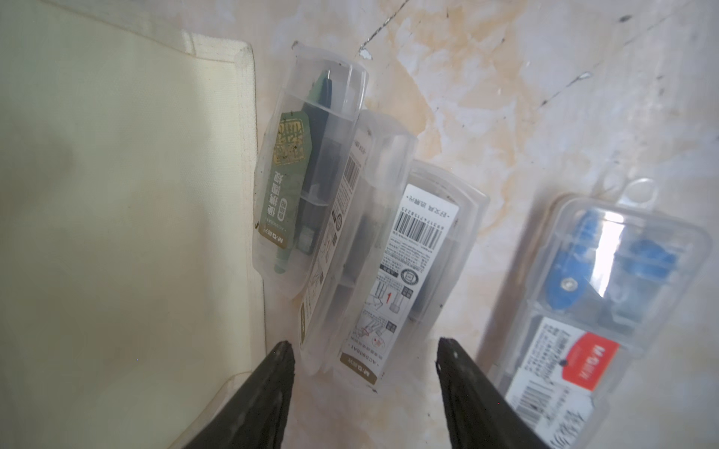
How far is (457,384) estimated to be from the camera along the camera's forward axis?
0.08m

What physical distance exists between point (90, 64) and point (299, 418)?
247mm

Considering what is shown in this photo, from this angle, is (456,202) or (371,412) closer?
(456,202)

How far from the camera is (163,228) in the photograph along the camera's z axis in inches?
5.26

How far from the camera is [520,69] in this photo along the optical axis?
10.3 centimetres

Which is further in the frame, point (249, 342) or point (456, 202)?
point (249, 342)

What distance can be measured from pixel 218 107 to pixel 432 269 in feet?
0.49

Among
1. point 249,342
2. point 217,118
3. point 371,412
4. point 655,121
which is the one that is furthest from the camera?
point 249,342

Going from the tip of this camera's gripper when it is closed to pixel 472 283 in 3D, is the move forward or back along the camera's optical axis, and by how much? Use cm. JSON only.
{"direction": "forward", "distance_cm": 3.5}

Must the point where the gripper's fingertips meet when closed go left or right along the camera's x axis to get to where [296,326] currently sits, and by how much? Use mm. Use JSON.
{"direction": "left", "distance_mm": 48}

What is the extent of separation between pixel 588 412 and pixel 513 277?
0.195ft

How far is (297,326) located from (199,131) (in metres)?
0.14

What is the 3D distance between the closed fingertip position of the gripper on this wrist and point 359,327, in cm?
4.4

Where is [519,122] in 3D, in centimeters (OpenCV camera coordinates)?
(6.7, -3.7, 10.8)

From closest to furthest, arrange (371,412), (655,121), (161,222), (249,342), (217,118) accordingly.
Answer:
(655,121)
(161,222)
(217,118)
(371,412)
(249,342)

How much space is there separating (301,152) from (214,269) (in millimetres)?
102

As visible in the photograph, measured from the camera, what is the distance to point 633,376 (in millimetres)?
116

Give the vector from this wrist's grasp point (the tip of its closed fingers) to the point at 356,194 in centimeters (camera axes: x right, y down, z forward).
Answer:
(-0.2, -5.9, 1.0)

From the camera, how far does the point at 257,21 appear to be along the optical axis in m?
0.14

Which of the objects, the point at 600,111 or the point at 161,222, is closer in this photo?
the point at 600,111

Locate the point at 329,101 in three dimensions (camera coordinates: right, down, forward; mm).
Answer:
(-16, -53, 125)

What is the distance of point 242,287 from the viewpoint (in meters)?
0.19

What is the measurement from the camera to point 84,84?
0.10 meters

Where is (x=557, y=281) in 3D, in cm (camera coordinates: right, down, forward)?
(8.2, 2.6, 10.6)

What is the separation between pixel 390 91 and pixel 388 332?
0.379 ft

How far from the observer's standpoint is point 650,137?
94 millimetres

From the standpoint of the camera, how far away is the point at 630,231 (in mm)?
99
